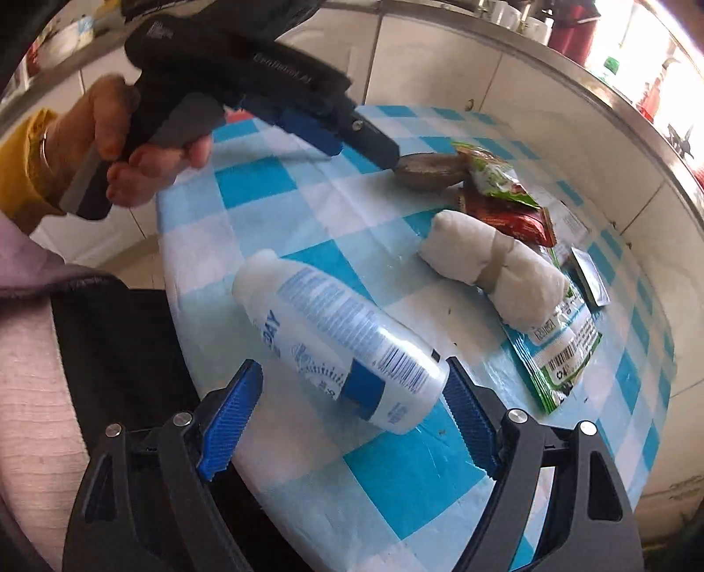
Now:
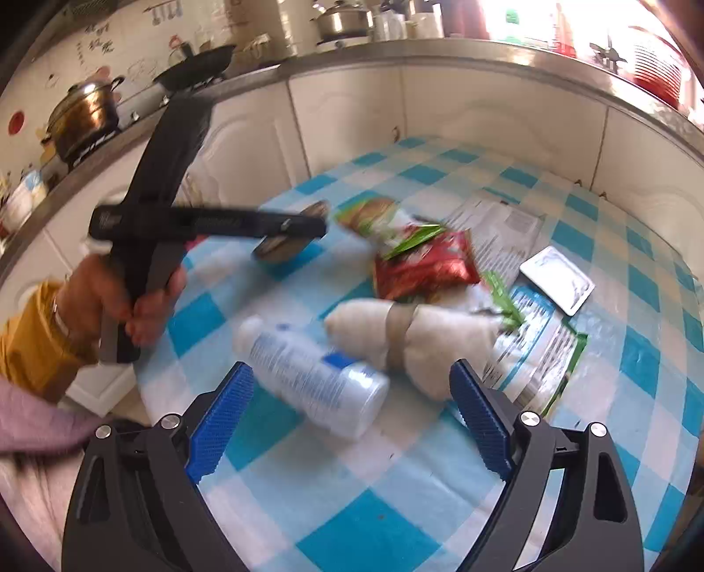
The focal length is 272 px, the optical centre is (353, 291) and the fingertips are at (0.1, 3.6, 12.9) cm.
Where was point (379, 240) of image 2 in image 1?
[488, 179]
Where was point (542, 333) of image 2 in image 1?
[580, 312]
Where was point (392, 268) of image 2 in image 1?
[484, 203]
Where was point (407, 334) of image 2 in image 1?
[507, 256]
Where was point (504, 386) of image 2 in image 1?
[553, 338]
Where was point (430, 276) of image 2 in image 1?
[518, 223]
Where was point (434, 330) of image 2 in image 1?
[532, 262]
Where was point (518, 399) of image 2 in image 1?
[561, 354]
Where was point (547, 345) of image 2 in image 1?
[582, 322]
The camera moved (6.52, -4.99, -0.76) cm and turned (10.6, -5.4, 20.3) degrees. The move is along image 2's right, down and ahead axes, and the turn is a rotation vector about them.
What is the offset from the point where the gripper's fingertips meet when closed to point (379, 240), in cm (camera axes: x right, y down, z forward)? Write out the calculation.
In image 1: (488, 179)
Lens distortion: too large to triangulate
Depth by eye ≈ 20.0 cm
Right of the camera = (x - centre x) · depth / focal length = (379 - 353) · 20.0 / 272 = 1.9 cm
Down from the camera = (y - centre y) · depth / focal length = (240 - 291) · 20.0 / 272 = -3.8 cm
Offset = (right, down, depth) - fingertips = (1.9, -3.8, 20.0) - (0.1, 3.6, 12.9) = (1.8, -7.4, 7.1) cm
Between the fingers? no
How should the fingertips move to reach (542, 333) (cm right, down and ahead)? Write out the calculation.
In image 1: (580, 312)
Lens distortion: too large to triangulate
Depth by eye ≈ 14.5 cm
Right of the camera ≈ 12.4 cm
Down from the camera ≈ 2.8 cm
Offset = (right, down, depth) - fingertips = (12.4, 2.8, 14.5) - (0.1, 3.6, 12.9) = (12.3, -0.8, 1.6) cm
Between the fingers? no
